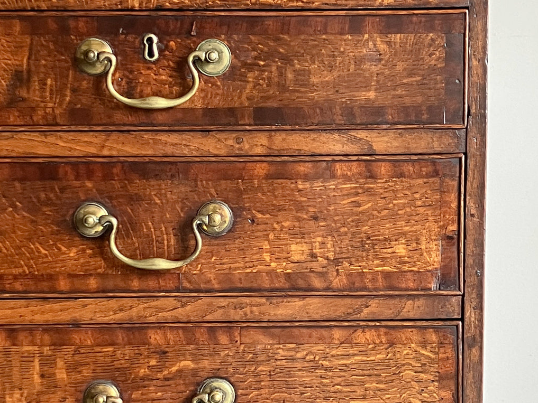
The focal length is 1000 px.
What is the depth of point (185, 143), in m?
0.795
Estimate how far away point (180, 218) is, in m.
0.804
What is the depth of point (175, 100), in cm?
78.0
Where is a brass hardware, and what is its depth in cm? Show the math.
Location: (202, 220)
Opposite edges: (78, 231), (229, 229)
Size in the image = sqrt((229 - 78)**2 + (231 - 229)**2) = 151 px
True size ~ 12.0 cm
Distance = focal length * true size / size in the image = 1000 * 12.0 / 151 = 79.5 cm
